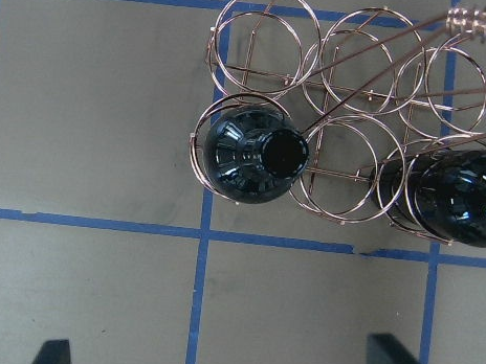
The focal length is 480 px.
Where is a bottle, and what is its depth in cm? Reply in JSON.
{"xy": [257, 154], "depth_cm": 24.9}
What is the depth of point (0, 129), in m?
0.501
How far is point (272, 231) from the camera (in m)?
0.498
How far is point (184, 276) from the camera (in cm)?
49.7
